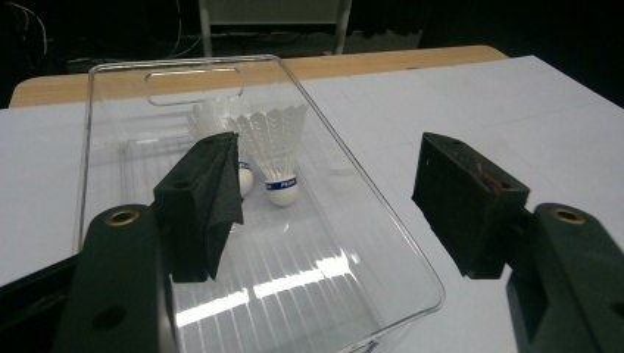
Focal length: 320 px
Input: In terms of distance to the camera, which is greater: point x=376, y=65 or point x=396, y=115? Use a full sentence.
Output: Of point x=376, y=65 and point x=396, y=115, the one farther from the camera is point x=376, y=65.
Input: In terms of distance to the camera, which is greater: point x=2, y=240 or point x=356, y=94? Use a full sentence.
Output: Of point x=2, y=240 and point x=356, y=94, the one farther from the camera is point x=356, y=94.
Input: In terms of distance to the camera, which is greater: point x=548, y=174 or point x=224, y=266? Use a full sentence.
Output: Of point x=548, y=174 and point x=224, y=266, the one farther from the camera is point x=548, y=174.
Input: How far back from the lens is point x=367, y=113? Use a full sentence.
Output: Judging by eye, point x=367, y=113 is 39.4cm from the camera.
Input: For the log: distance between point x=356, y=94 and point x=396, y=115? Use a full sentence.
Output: Point x=356, y=94 and point x=396, y=115 sit about 6.0cm from each other.
